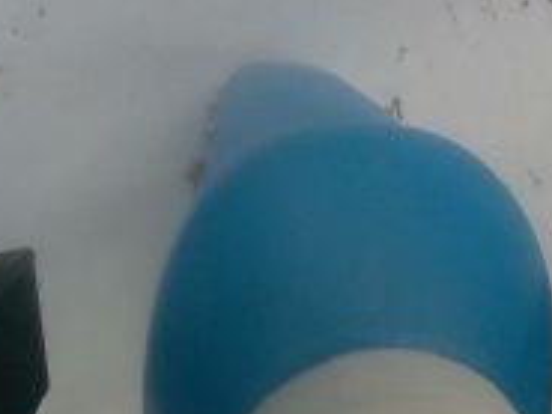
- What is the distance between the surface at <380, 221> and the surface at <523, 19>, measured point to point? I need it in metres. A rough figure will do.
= 0.18
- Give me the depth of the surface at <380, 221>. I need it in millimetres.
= 82
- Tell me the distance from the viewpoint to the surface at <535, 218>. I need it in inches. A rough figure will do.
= 10
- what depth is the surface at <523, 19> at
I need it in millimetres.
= 229
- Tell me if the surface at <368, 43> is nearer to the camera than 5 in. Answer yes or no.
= No.
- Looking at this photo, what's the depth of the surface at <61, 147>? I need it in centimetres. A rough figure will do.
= 23
